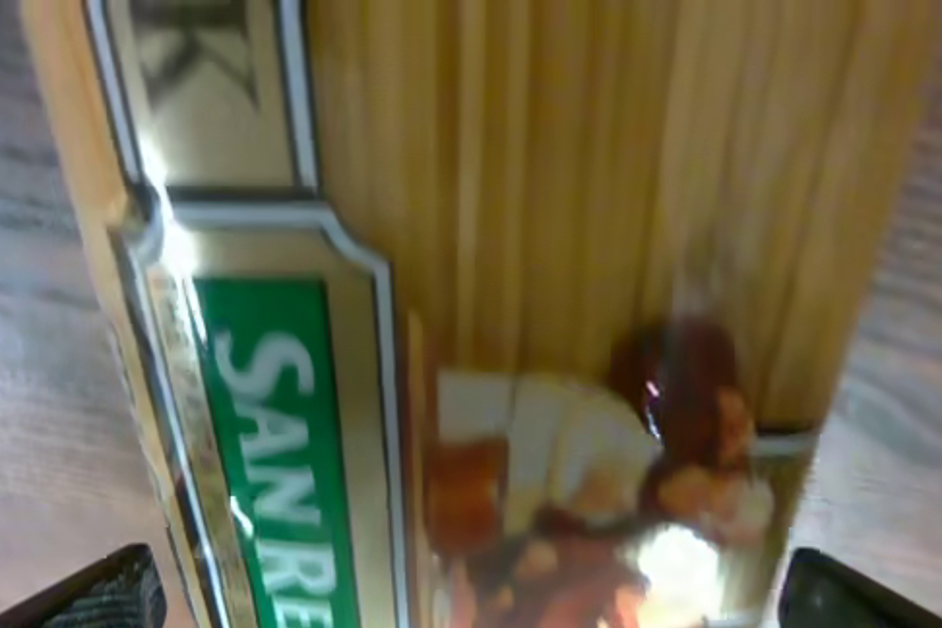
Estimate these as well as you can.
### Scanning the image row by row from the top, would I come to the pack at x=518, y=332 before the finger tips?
yes

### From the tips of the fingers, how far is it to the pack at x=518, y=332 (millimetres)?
52

